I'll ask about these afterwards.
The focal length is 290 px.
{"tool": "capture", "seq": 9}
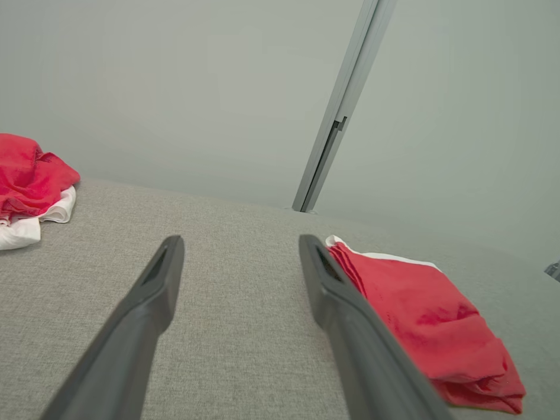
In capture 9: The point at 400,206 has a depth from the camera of 87.0cm.
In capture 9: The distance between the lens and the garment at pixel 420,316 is 24.3cm.
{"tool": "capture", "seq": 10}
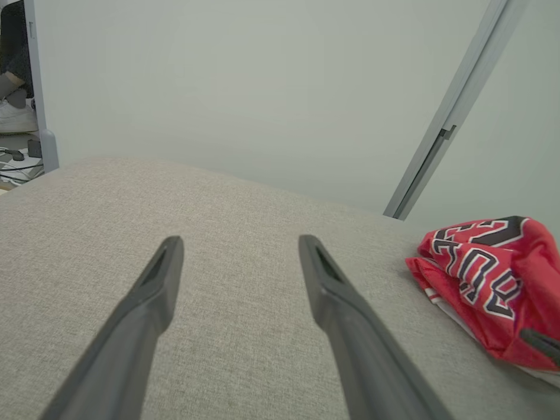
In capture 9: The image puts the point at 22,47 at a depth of 49.9cm.
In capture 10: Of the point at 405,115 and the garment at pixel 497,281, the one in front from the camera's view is the garment at pixel 497,281.
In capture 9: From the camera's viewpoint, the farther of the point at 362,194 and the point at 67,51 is the point at 362,194.
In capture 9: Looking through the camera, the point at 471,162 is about 83.7cm away.
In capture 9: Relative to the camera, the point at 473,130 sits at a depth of 79.2cm.
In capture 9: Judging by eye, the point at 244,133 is 68.2cm from the camera.
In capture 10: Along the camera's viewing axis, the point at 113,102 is 69.1cm out.
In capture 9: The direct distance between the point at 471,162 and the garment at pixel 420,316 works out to 74.8cm.
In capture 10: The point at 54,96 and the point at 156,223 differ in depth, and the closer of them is the point at 156,223.
